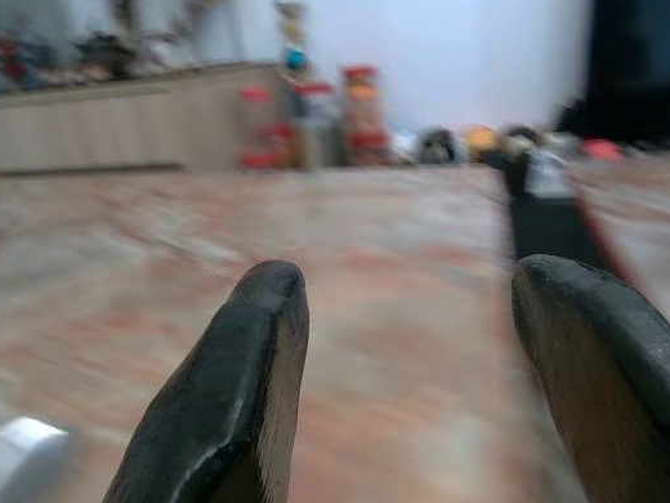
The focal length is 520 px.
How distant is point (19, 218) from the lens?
33.81 inches

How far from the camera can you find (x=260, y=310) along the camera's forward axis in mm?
75

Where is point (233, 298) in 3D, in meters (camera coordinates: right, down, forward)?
(-0.016, 0.007, 0.083)

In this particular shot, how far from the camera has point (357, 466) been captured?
271 millimetres

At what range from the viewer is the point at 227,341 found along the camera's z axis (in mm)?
70

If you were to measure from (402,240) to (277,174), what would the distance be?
42.2cm

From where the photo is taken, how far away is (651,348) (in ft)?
0.206

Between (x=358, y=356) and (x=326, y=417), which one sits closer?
(x=326, y=417)

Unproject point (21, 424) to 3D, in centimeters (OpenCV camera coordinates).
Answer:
(-17.1, 9.4, 29.1)

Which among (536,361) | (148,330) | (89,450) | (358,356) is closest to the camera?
(536,361)

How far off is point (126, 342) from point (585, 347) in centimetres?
40.2

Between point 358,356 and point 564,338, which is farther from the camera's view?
point 358,356

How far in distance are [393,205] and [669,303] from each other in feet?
1.360

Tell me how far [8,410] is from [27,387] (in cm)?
2.6

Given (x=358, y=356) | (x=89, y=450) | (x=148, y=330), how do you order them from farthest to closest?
1. (x=148, y=330)
2. (x=358, y=356)
3. (x=89, y=450)

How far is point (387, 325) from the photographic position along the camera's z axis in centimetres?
40.1

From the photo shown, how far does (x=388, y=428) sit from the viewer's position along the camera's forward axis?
29.5 cm

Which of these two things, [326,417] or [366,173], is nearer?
[326,417]

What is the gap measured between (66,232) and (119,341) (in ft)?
1.414

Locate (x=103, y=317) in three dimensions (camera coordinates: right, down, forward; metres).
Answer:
(-0.200, 0.057, 0.458)

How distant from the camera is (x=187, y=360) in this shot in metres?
0.070

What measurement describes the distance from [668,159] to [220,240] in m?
0.752

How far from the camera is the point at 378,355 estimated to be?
36.5 centimetres
